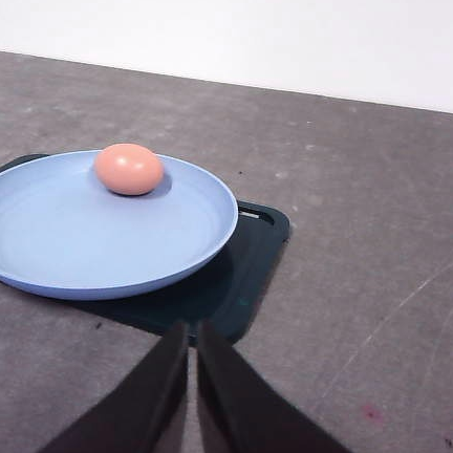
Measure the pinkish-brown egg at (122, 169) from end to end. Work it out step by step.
True size ≈ 5.6 cm
Edge pixels: (94, 169), (163, 169)
Size in pixels = 163 - 94 = 69 px
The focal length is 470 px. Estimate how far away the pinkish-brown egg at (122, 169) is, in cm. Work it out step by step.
Distance = focal length * true size / size in pixels = 470 * 5.6 / 69 = 38.1 cm
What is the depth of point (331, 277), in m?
0.34
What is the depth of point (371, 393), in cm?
25.7
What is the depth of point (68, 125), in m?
0.56
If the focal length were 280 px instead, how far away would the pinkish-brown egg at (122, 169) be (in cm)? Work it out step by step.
Distance = focal length * true size / size in pixels = 280 * 5.6 / 69 = 22.7 cm
